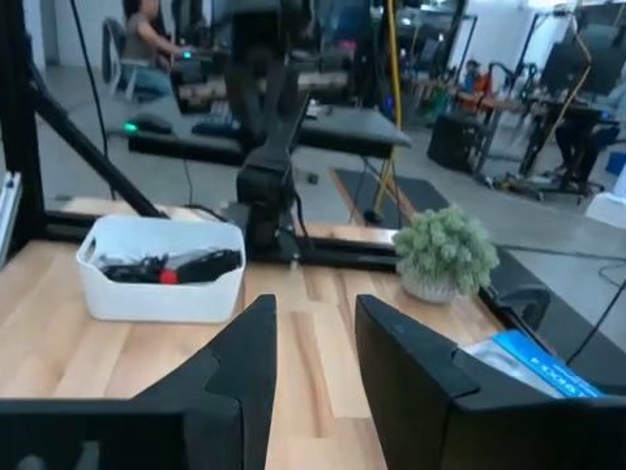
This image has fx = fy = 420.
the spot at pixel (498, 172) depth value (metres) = 4.861
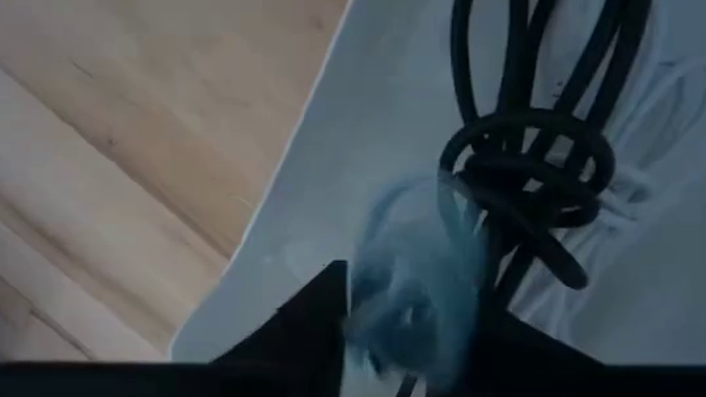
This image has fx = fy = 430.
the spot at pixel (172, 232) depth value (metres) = 0.223
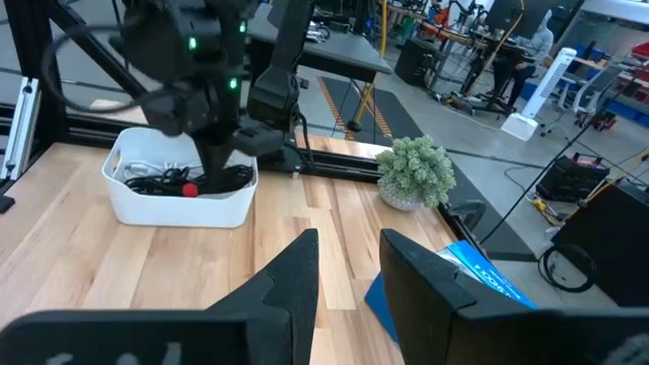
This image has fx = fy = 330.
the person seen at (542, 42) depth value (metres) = 4.097
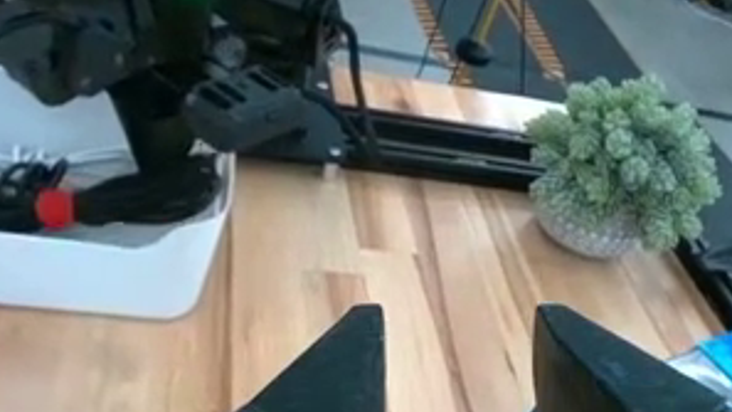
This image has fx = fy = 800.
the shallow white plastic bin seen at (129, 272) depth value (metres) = 0.462
